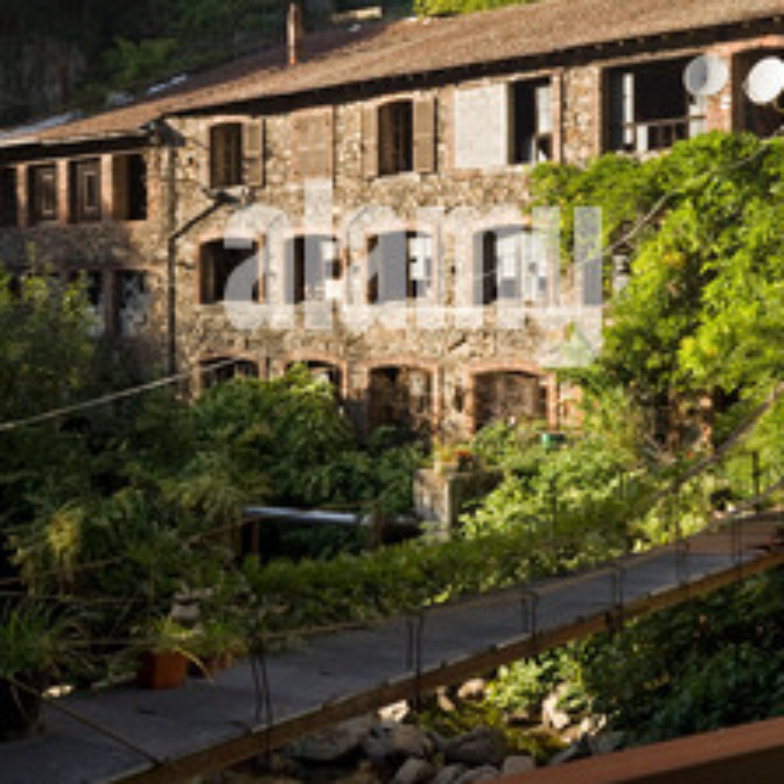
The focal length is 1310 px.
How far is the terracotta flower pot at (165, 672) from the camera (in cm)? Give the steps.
Edge pixels: (136, 670), (188, 670)
True span ≈ 35.3 cm
Apparent span = 188 - 136 = 52 px
Depth = focal length × true span / apparent span = 1310 × 35.3 / 52 = 889.3 cm
